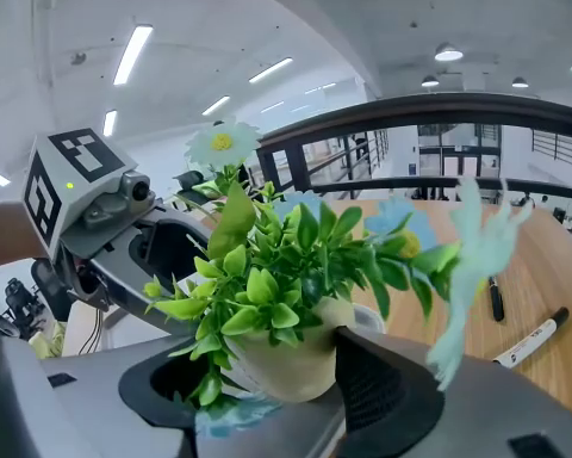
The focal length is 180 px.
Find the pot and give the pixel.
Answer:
(285,369)

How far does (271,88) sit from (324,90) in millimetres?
1566

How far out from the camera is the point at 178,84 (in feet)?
12.27

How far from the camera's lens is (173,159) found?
17.204 ft

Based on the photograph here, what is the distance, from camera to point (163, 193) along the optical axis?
16.627 ft

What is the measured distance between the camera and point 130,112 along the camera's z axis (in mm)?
3675

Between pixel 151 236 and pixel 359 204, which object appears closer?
pixel 151 236

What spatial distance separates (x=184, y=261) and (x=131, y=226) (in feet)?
0.22

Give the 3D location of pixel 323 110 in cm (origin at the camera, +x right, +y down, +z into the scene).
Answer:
(104.0, -327.1, 450.1)

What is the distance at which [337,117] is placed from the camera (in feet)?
1.63

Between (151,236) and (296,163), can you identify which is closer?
(151,236)

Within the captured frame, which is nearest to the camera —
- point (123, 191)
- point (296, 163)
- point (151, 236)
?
point (123, 191)

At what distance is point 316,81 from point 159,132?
16.036 ft

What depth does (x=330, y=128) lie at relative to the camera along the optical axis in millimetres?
524

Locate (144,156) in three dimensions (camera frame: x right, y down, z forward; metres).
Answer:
(-4.244, -2.260, 4.469)

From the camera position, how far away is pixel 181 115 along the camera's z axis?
509.0 cm

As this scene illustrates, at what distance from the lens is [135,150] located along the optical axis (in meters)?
4.20

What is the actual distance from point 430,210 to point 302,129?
454 mm
